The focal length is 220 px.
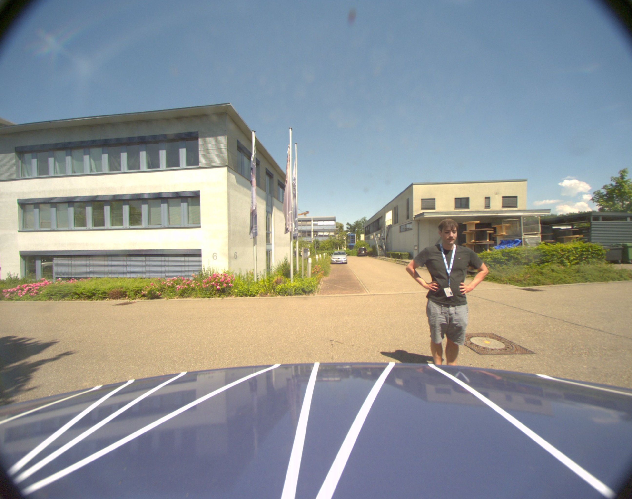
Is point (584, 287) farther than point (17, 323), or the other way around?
point (584, 287)

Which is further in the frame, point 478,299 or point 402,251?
point 402,251

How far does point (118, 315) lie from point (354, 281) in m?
9.27

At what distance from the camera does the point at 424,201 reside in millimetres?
31117

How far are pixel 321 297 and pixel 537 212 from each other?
26867mm

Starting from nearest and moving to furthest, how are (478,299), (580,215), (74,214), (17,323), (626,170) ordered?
1. (478,299)
2. (17,323)
3. (74,214)
4. (580,215)
5. (626,170)

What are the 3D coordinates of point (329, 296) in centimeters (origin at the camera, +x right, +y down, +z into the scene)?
(44, 165, 815)

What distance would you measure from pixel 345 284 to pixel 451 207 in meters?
22.1

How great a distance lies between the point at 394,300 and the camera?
7.40m

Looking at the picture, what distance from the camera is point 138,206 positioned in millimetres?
12899

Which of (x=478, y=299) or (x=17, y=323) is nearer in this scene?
(x=478, y=299)

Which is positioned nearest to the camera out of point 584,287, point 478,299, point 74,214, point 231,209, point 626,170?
point 478,299

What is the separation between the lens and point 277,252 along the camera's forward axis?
20.4 m

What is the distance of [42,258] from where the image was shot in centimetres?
1388

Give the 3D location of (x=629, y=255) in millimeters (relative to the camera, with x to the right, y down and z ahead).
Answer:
(19751, 229, 14050)

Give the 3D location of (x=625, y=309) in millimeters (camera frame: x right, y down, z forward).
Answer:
(7517, 1409, 5410)

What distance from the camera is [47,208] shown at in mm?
13711

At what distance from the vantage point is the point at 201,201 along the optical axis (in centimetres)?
1202

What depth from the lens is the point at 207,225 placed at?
1207 centimetres

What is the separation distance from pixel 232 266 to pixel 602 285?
1579 cm

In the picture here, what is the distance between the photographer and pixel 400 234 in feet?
104

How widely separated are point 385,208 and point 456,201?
1563cm

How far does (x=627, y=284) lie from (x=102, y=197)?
24.8 m
